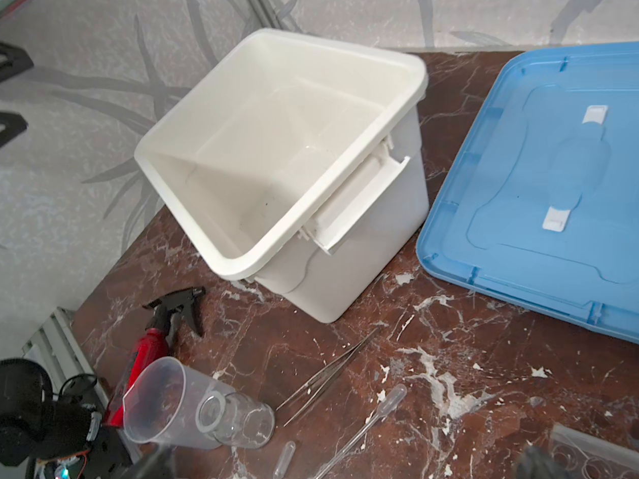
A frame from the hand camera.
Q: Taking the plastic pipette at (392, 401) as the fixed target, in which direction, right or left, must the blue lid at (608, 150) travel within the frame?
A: left
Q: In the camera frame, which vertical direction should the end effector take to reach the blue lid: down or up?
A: up
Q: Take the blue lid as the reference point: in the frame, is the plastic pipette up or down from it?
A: down
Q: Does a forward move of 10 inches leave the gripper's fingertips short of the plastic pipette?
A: no
